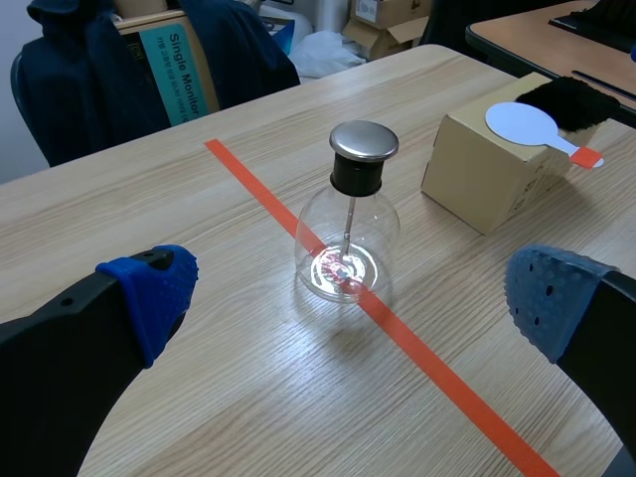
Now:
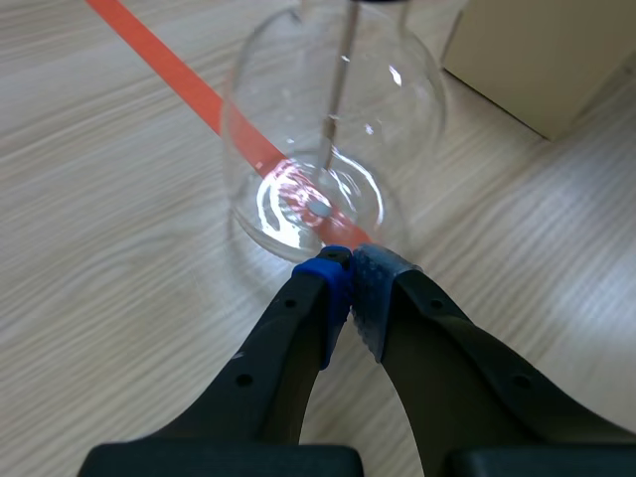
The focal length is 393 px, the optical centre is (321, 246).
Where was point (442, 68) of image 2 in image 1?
[422, 191]
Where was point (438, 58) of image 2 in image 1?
[420, 184]
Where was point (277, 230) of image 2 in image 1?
[320, 284]
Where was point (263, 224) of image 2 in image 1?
[313, 281]
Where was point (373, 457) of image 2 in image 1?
[364, 394]
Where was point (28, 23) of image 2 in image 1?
[186, 170]
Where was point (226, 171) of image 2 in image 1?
[293, 253]
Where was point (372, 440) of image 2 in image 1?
[364, 386]
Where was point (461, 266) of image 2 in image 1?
[420, 306]
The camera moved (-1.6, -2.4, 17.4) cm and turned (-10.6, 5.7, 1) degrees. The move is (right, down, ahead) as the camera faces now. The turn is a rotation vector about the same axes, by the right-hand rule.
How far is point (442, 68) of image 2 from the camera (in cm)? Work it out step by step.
Same point in image 1: (422, 191)
Lens distortion: small
Without the rotation = (422, 191) rotated by (10.6, -5.7, -1) degrees = (383, 114)
Shift in x = 383 - 442 = -59 px
Pixels from centre = 383 - 321 = 62 px
Depth = (focal length * move right - pixels from centre * move ahead) / shift = (393 * (-1.6) - 62 * 17.4) / (-59) = (-628.8 - 1078.8) / (-59) = -1707.6 / (-59) = 28.9 cm
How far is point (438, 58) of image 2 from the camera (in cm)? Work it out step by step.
Same point in image 1: (420, 184)
Lens distortion: small
Without the rotation = (420, 184) rotated by (10.6, -5.7, -1) degrees = (381, 107)
Shift in x = 381 - 438 = -57 px
Pixels from centre = 381 - 321 = 60 px
Depth = (focal length * move right - pixels from centre * move ahead) / shift = (393 * (-1.6) - 60 * 17.4) / (-57) = (-628.8 - 1044) / (-57) = -1672.8 / (-57) = 29.3 cm
